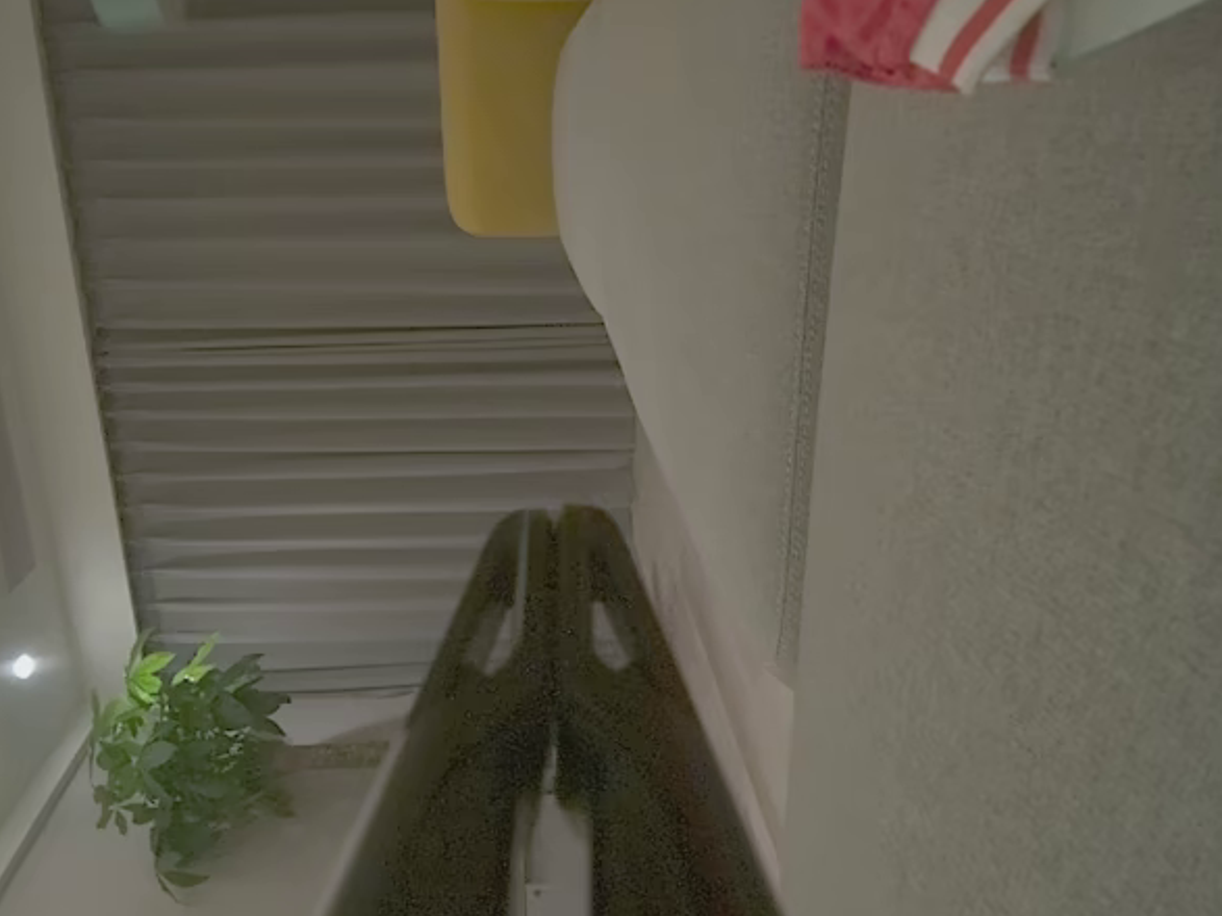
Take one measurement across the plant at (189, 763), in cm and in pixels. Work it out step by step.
Physical span ≈ 72.8 cm
Opposite edges: (188, 665), (192, 886)
Span in pixels = √((192 - 188)² + (886 - 665)²) = 221 px
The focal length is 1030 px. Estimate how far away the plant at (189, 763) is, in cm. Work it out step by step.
Distance = focal length × physical span / span in pixels = 1030 × 72.8 / 221 = 339.3 cm
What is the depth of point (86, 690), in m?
4.236
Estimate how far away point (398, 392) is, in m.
3.862
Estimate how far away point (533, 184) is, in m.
2.815
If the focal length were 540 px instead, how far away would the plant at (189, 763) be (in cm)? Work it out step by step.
Distance = focal length × physical span / span in pixels = 540 × 72.8 / 221 = 177.9 cm
